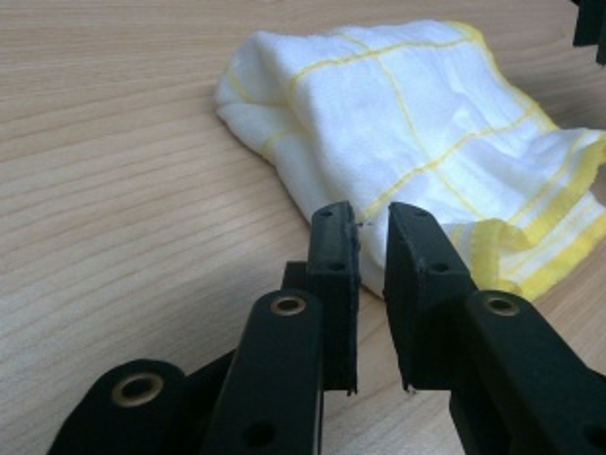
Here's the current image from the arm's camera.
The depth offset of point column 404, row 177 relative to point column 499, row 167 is -2.5 centimeters.
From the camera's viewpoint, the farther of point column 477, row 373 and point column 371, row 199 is point column 371, row 199.
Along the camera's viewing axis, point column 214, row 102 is 17.1 centimeters out.
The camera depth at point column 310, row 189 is 14.4 centimeters.
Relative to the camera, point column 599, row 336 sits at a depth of 16.0 centimeters.
